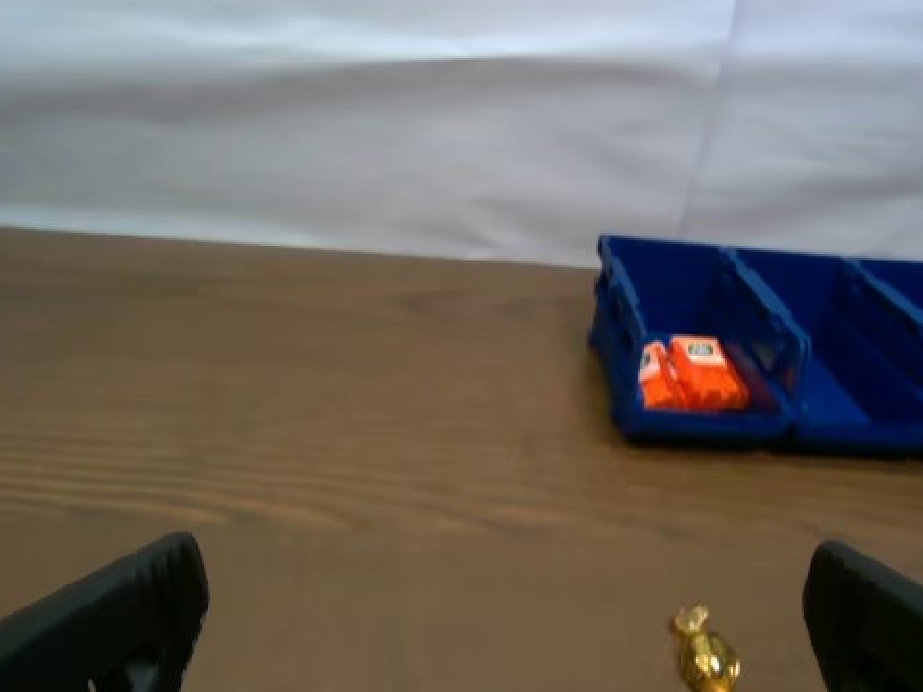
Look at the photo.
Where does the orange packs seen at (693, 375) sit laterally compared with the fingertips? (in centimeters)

Looks like 11.0 cm to the right.

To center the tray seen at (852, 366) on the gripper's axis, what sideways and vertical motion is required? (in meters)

To center the tray seen at (852, 366) on the tool axis, the gripper moves 0.243 m to the right and 0.142 m down.

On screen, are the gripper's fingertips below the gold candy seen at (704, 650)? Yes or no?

No.

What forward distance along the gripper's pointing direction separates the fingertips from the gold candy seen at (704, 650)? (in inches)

That'd be 4.3 in.

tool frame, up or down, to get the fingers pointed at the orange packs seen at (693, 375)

Move down.

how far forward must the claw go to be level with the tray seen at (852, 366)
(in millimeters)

The tray seen at (852, 366) is 347 mm ahead.

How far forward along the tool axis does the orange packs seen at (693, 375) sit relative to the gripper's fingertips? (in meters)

Approximately 0.285 m.

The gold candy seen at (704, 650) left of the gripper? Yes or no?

no

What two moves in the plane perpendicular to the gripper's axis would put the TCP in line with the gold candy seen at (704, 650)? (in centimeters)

Move 8.2 cm to the right and 15.5 cm down.

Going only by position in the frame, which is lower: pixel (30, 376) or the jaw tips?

In the frame, the jaw tips appear lower than pixel (30, 376).

